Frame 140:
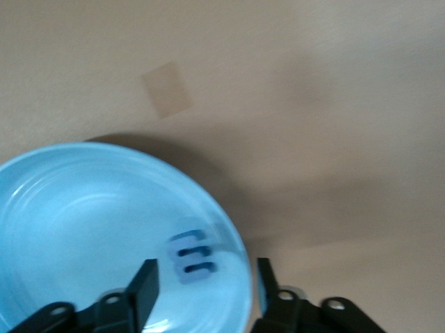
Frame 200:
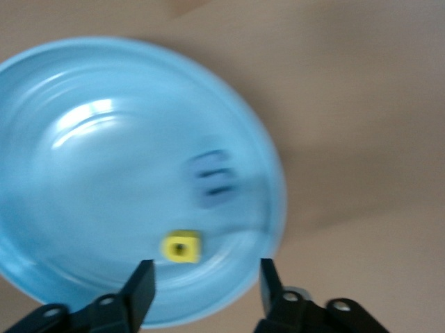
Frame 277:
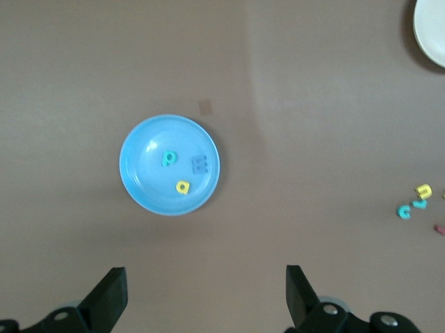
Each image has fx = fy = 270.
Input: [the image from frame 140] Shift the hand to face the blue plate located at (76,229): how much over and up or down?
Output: It needs 9.5 centimeters left and 1.7 centimeters up.
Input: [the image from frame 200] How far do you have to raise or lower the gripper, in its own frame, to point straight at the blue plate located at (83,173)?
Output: That's 5.8 centimeters up, gripper frame.
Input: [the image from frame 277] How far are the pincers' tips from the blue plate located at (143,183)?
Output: 41.8 centimeters, roughly.
